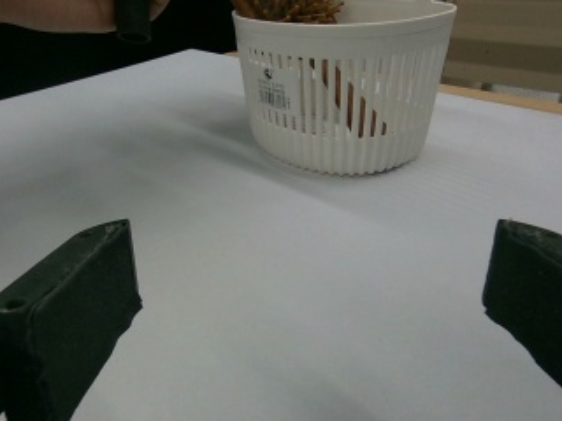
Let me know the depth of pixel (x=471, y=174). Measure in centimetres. 27.1
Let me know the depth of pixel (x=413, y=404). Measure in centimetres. 14.0
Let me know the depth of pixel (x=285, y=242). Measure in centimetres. 22.0
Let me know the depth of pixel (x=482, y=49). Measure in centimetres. 128.5
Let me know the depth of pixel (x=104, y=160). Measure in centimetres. 32.0
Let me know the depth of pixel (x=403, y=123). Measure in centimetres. 25.9
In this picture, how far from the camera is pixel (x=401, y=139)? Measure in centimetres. 26.5
